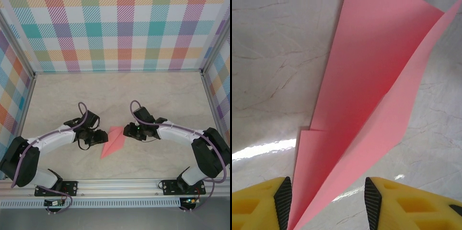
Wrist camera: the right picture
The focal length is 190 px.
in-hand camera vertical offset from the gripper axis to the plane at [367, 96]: Up: 0.022 m.
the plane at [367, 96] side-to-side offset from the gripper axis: Right: 0.031 m.
